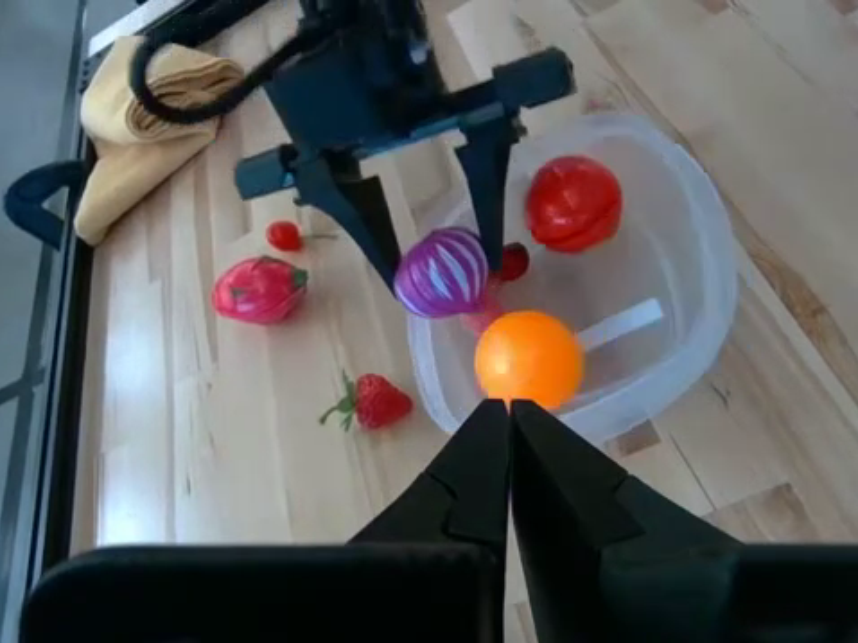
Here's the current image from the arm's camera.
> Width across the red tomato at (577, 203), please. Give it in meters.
0.051
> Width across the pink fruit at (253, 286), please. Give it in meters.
0.057
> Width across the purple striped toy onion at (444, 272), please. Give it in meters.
0.047
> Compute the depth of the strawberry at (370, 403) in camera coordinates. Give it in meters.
0.342
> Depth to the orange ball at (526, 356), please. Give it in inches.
10.9
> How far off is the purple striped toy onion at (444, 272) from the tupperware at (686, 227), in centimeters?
15.0
